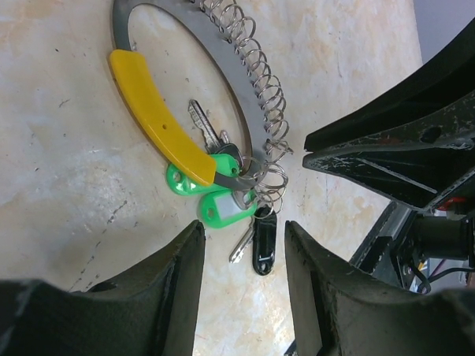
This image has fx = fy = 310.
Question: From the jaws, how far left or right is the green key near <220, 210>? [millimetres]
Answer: 15mm to the left

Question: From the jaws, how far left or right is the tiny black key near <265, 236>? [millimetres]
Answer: 14mm to the right

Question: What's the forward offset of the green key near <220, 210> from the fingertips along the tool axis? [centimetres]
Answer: 3.0cm

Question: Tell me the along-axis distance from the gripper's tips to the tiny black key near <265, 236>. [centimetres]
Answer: 3.3cm

